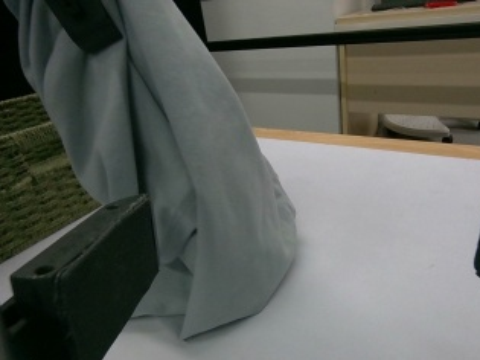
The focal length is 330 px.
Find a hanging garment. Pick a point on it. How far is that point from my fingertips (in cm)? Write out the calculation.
Where the fingertips would meet: at (312, 202), depth: about 11.2 cm
Hanging garment: at (194, 170), depth: about 20.8 cm
Ahead = object depth - fingertip depth = 20.8 - 11.2 = 9.6 cm
Right of the fingertips: about -6.6 cm
Down from the fingertips: about -1.5 cm
Straight-line distance = sqrt(ahead^2 + right^2 + down^2) = sqrt(9.6^2 + (-6.6)^2 + (-1.5)^2) = 11.7 cm
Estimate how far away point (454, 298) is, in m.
0.240
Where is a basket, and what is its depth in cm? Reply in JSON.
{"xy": [11, 174], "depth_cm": 34.4}
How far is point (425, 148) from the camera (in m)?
0.517
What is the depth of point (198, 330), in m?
0.231
